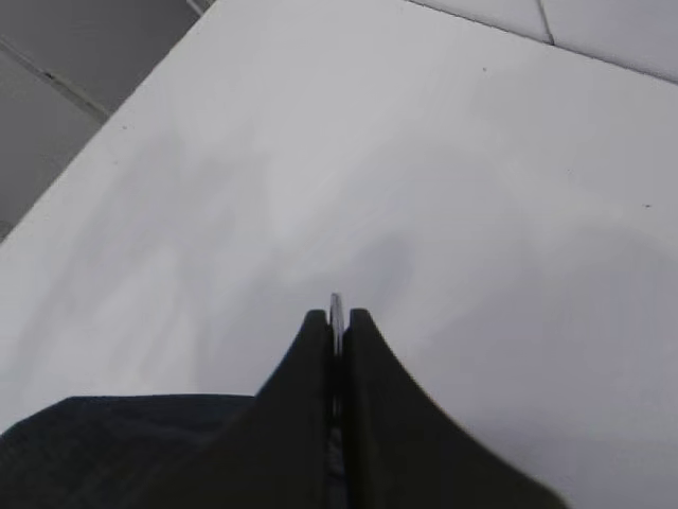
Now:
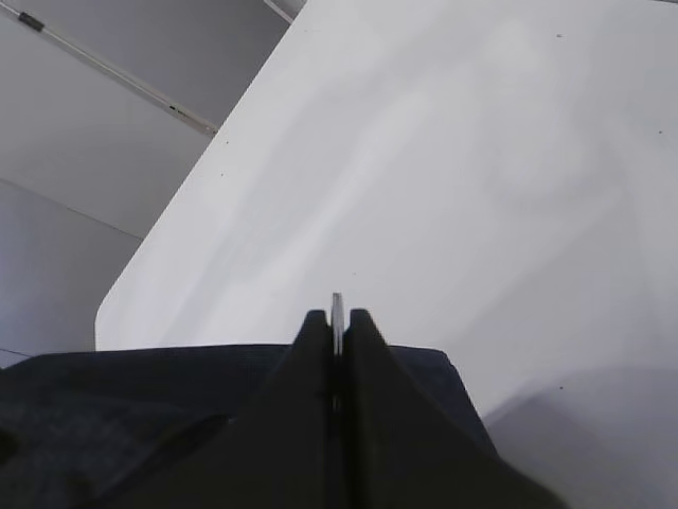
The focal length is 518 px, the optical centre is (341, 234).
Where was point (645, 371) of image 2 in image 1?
[546, 396]
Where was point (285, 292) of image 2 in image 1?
[179, 299]
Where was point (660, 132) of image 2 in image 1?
[563, 178]
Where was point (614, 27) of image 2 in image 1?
[526, 77]
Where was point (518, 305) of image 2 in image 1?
[431, 328]
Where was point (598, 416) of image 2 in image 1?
[502, 437]
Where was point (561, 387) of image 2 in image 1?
[470, 409]
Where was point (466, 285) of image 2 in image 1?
[380, 305]
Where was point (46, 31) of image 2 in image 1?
out of view
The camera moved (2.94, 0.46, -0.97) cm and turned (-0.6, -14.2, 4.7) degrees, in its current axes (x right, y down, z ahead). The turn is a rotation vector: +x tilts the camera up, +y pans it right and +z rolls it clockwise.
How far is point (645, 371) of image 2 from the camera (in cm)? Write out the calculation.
In image 1: (546, 396)
Lens distortion: small
With the camera's turn undone = (546, 396) rotated by (0.6, 14.2, -4.7) degrees = (729, 388)
Shift in x = 729 − 645 = 84 px
Pixels from centre = 729 − 341 = 388 px
Depth = (focal length × move right − pixels from centre × move ahead) ÷ shift = (518 × 2.94 − 388 × (-0.97)) ÷ 84 = (1522.92 − (-376.36)) ÷ 84 = 1899.28 ÷ 84 = 22.6 cm
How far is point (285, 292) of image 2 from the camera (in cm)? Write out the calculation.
In image 1: (179, 299)
Lens distortion: small
With the camera's turn undone = (179, 299) rotated by (0.6, 14.2, -4.7) degrees = (318, 298)
Shift in x = 318 − 285 = 33 px
Pixels from centre = 318 − 341 = -23 px
Depth = (focal length × move right − pixels from centre × move ahead) ÷ shift = (518 × 2.94 − (-23) × (-0.97)) ÷ 33 = (1522.92 − 22.31) ÷ 33 = 1500.61 ÷ 33 = 45.5 cm
